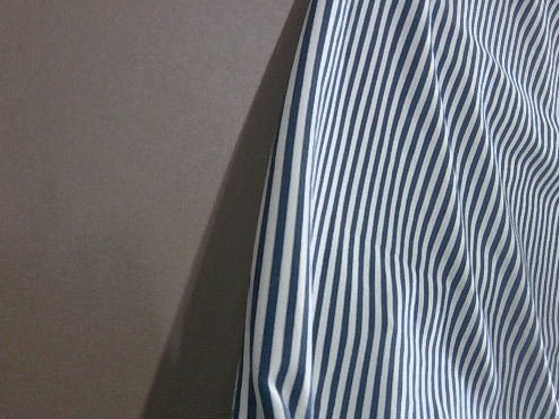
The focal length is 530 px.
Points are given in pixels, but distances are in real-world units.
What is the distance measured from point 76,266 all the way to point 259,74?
0.100 meters

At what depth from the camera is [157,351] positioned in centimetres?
16.8

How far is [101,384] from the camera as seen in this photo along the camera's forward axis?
0.512 ft

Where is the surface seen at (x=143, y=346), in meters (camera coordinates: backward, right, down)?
(-0.165, -0.043, 0.044)

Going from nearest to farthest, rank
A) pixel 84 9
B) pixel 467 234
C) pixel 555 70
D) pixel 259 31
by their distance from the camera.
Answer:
pixel 84 9
pixel 259 31
pixel 467 234
pixel 555 70

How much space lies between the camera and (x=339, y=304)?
0.208 m

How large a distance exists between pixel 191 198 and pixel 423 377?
0.132 metres

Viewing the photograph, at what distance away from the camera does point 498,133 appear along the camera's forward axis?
0.994 ft

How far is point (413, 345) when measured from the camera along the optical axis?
0.231 m

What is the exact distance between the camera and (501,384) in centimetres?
27.8

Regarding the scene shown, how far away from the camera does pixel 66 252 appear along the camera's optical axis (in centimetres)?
15.3

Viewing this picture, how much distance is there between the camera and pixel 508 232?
28.4 centimetres

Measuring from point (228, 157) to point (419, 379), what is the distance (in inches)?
5.06

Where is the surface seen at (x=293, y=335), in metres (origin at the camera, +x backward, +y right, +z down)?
(-0.164, 0.004, 0.039)

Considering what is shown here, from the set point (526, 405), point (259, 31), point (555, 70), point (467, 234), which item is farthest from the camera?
point (555, 70)

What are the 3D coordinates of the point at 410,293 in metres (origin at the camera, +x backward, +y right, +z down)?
(-0.239, 0.059, 0.038)

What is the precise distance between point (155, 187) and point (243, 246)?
40 mm

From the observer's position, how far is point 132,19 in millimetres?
173

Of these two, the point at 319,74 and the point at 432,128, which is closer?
the point at 319,74

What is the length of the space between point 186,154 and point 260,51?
55 mm

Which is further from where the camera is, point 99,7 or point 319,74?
point 319,74

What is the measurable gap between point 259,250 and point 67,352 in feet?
0.227

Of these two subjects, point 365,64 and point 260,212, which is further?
point 365,64
